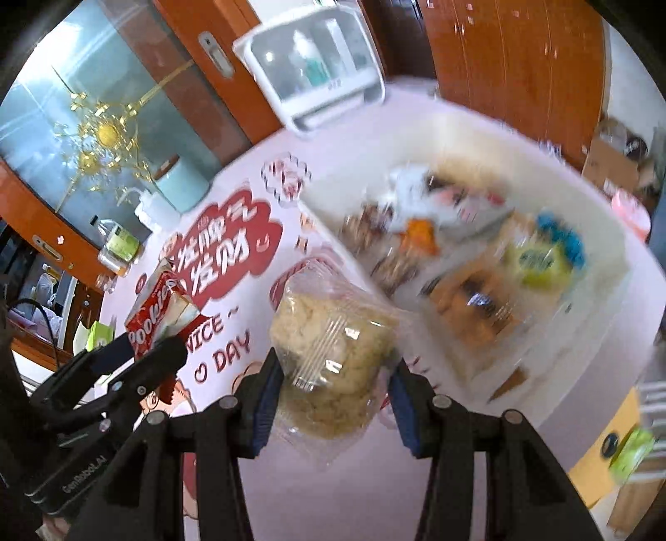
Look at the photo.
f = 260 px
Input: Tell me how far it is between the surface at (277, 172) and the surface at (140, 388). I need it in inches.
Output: Looks like 19 in.
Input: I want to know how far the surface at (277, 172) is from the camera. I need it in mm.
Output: The surface at (277, 172) sits about 483 mm away.
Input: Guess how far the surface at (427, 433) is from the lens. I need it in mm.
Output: It's roughly 63 mm from the lens.
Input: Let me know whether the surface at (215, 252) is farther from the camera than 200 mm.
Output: Yep
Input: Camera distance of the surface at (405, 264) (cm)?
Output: Roughly 25 cm from the viewpoint.
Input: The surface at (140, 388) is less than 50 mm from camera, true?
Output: Nope
